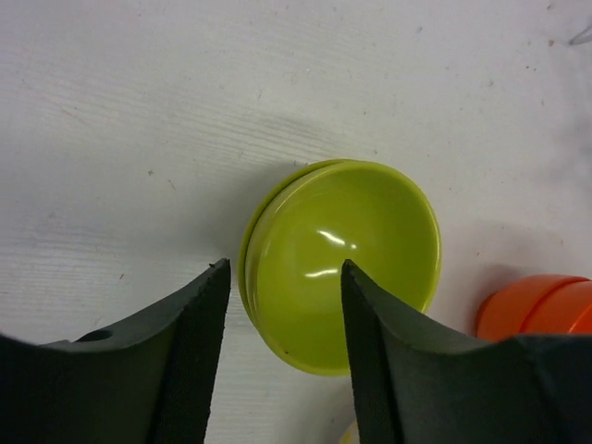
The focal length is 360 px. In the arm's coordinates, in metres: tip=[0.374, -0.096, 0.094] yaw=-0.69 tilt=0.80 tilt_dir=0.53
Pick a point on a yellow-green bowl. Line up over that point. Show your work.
Yellow-green bowl: pixel (339, 210)
Spot straight below the gripper: (242, 249)
Offset right in the image: about 0.050 m
Offset up in the image: about 0.026 m
Image right, in the arm's axes = (cos(yaw), sin(yaw)) = (cos(-0.69), sin(-0.69)) = (0.771, -0.637)
Image up, in the arm's axes = (-sin(yaw), cos(yaw)) = (0.637, 0.771)
Move = offset right * image right + offset up * image up = 0.050 * (0.771, -0.637) + 0.026 * (0.637, 0.771) = (0.055, -0.012) m
New position = tip + move = (0.374, -0.096) + (0.055, -0.012) = (0.429, -0.108) m
Length of the move = sqrt(0.055^2 + (-0.012)^2) = 0.056 m
Lined up already (within 0.02 m)? 0.056 >= 0.02, so no
